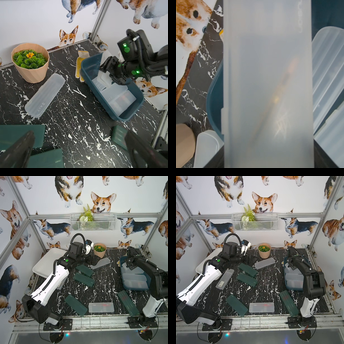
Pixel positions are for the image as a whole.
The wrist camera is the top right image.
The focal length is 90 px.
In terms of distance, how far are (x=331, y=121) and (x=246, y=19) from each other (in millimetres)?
163

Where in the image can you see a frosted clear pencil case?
(267, 87)

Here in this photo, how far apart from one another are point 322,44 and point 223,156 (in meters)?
0.177

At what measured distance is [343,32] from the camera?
4.93 inches

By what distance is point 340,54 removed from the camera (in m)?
0.126

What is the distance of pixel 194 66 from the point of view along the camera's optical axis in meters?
0.320

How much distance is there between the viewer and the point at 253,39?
0.075 m

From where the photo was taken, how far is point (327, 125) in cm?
13.0

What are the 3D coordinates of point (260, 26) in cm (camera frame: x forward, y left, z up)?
(7.5, -0.1, 4.2)

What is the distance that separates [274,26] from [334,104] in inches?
5.27

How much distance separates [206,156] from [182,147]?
62 millimetres

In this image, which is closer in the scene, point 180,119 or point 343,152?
point 343,152

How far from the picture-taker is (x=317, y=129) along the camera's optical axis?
137mm

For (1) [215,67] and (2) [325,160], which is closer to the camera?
(2) [325,160]

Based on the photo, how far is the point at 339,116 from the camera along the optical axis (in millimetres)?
123

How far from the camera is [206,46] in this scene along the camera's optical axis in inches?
11.82

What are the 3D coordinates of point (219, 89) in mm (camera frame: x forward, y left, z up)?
(175, 67, -10)

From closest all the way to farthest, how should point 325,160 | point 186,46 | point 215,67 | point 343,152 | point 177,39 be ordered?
point 325,160 < point 343,152 < point 215,67 < point 177,39 < point 186,46
